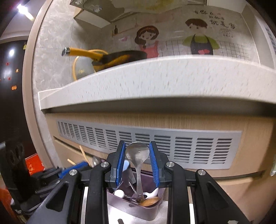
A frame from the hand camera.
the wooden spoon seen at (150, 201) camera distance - 14.2 centimeters.
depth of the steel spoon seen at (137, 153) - 12.3 centimeters.
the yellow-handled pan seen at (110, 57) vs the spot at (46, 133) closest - The yellow-handled pan seen at (110, 57).
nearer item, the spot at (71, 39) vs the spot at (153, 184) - The spot at (153, 184).
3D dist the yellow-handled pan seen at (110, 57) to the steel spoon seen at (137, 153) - 42.2 centimeters.
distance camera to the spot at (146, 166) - 20.8 centimeters.
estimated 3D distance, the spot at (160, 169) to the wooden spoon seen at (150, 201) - 12.8 centimeters.
